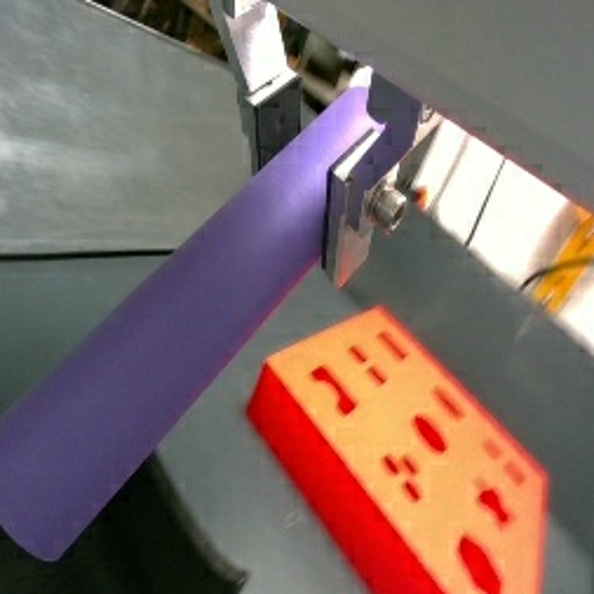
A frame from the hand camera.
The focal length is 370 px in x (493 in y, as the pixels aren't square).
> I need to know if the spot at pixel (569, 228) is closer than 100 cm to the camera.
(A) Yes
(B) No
A
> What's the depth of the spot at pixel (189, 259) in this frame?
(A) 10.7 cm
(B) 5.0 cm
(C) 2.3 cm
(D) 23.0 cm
A
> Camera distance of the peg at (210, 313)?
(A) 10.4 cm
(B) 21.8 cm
A
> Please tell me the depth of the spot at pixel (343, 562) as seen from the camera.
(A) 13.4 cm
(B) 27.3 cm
B
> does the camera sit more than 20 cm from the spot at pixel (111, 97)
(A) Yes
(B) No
A
